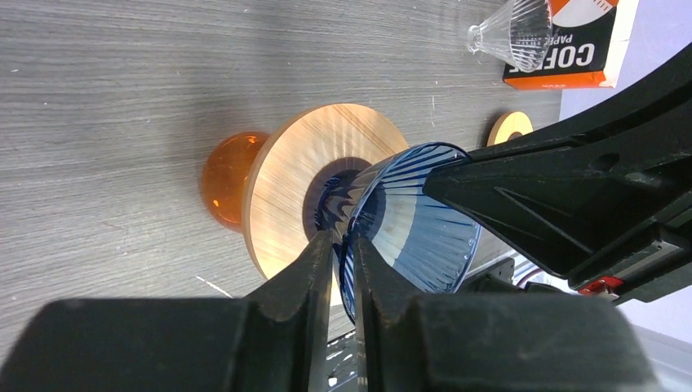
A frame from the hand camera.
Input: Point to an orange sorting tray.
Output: I can't answer that: there isn't an orange sorting tray in the photo.
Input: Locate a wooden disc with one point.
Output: (286, 188)
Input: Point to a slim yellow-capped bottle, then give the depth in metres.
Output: I can't spot any slim yellow-capped bottle.
